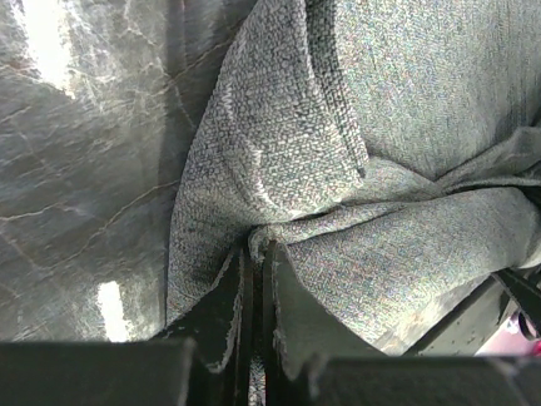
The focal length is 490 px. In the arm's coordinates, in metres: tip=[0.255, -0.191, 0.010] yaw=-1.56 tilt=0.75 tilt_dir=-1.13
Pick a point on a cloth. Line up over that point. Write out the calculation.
Cloth: pixel (435, 53)
Going straight down, the gripper lands at: (245, 243)
Offset right in the picture ≈ 0.084 m
Offset up in the picture ≈ 0.043 m
Picture right, in the arm's axes = (cos(yaw), sin(yaw)) = (cos(-1.56), sin(-1.56)) = (0.011, -1.000)
Picture up, in the arm's axes = (-sin(yaw), cos(yaw)) = (1.000, 0.011)
Move = offset right · picture right + offset up · picture up = 0.084 · (0.011, -1.000) + 0.043 · (1.000, 0.011) = (0.044, -0.084) m
New position = tip + move = (0.255, -0.191) + (0.044, -0.084) = (0.299, -0.275) m
Length of the move = √(0.044² + (-0.084)²) = 0.095 m
Already lined up (within 0.02 m)? 0.095 ≥ 0.02, so no
